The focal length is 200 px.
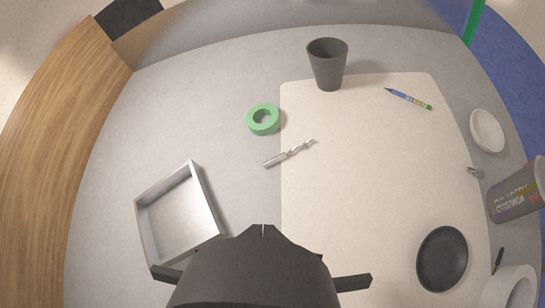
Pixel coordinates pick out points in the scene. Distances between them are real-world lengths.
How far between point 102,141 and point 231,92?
0.48 meters

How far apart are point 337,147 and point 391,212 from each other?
0.12 metres

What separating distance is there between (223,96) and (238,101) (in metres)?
0.04

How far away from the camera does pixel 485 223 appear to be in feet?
0.56

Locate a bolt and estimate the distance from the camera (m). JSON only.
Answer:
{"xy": [474, 171], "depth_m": 0.201}

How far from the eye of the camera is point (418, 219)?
0.21m

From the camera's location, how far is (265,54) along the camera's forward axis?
0.45 m

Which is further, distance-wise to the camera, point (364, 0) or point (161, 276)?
point (364, 0)

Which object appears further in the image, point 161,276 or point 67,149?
point 67,149

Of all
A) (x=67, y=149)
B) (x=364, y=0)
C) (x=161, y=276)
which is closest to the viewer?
(x=161, y=276)

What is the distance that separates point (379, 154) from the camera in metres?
0.27

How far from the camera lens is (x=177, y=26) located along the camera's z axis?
18.96 inches

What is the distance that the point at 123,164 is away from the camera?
404 millimetres

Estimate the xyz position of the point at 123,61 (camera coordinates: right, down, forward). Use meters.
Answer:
(-0.590, -0.369, 0.588)

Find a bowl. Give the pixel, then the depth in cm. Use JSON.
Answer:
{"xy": [441, 259], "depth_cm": 17.5}

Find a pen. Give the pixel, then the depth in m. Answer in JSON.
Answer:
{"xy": [409, 98], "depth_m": 0.291}

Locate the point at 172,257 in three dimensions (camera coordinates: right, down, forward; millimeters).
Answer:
(-146, 151, 242)

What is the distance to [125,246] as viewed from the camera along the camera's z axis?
0.984 feet

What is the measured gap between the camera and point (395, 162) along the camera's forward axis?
0.851ft

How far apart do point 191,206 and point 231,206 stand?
71mm

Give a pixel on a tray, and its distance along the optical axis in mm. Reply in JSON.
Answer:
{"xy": [177, 216], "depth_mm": 301}

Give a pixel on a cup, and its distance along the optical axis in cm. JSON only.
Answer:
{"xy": [328, 67], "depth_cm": 28.7}
